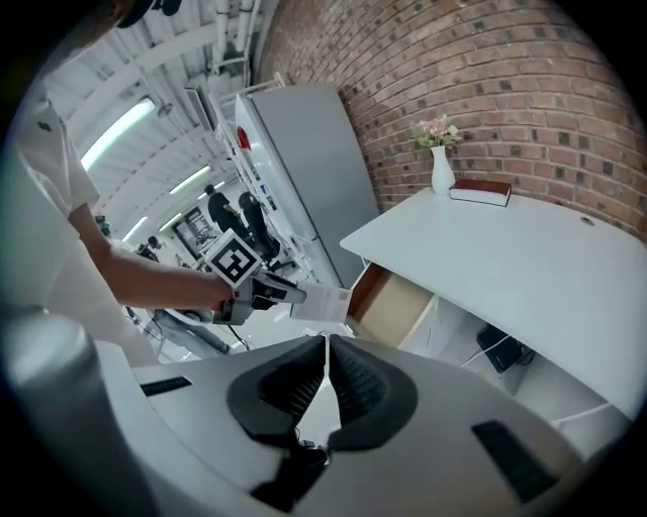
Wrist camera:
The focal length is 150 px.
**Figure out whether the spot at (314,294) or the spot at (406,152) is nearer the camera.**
the spot at (314,294)

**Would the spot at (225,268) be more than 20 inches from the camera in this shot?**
nope

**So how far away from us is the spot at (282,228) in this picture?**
60.0 inches

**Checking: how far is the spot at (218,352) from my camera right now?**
48.5 inches

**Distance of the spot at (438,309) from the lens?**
15.1 inches

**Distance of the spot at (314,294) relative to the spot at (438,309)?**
14.6 inches

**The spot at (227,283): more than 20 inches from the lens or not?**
nope

